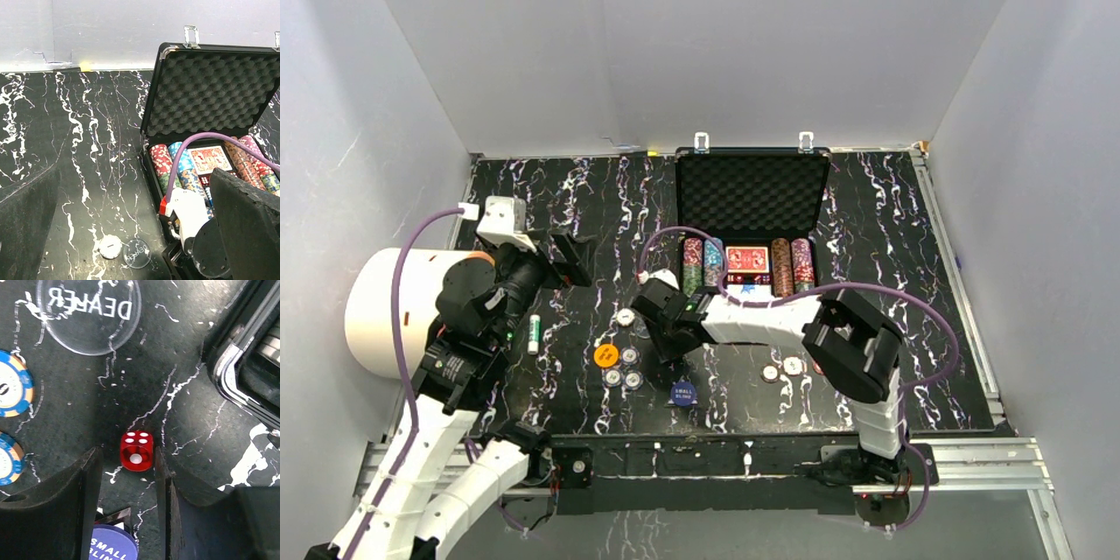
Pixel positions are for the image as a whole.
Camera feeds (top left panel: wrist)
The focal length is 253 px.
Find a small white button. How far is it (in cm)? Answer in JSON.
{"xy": [110, 246], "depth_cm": 43.2}
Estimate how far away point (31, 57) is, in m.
0.64
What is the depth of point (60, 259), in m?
0.41
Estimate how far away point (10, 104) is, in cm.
56.8
